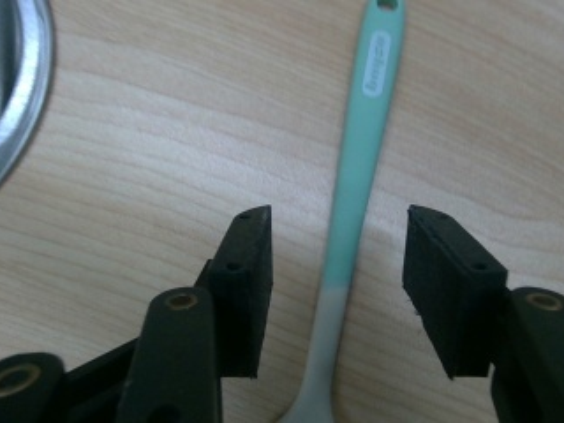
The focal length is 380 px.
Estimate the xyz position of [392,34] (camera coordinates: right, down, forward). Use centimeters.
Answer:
(4.0, -6.4, 13.5)

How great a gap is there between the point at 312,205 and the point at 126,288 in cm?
7.1

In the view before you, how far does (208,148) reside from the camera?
0.456ft

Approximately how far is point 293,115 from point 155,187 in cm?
5.5

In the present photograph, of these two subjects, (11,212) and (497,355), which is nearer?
(497,355)

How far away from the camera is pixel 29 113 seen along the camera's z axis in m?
0.143

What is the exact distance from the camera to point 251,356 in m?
0.076

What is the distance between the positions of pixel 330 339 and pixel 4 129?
137mm

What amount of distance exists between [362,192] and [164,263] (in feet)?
0.238

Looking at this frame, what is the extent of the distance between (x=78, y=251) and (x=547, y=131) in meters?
0.172

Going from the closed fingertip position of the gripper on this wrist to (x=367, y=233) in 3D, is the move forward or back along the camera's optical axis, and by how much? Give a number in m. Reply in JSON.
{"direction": "forward", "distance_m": 0.020}

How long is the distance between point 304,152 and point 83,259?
0.086 m

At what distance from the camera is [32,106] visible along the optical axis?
14.4cm

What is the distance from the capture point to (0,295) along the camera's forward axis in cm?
13.9

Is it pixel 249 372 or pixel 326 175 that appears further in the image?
pixel 326 175

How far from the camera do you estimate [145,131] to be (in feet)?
0.465

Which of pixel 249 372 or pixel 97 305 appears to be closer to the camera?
pixel 249 372

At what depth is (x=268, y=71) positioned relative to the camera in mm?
141

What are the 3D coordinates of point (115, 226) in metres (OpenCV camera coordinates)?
(-0.058, 0.005, 0.138)

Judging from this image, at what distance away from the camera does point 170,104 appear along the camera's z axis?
0.142 meters

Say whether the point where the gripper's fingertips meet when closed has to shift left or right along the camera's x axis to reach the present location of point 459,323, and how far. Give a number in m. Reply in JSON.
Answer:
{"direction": "right", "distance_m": 0.017}

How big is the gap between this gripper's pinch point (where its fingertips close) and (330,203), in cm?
2.4

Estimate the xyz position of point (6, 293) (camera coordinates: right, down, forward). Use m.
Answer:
(-0.096, 0.029, 0.139)

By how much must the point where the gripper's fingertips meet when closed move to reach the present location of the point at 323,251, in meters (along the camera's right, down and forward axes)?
(-0.002, 0.007, 0.020)

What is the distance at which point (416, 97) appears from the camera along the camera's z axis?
13.5 cm
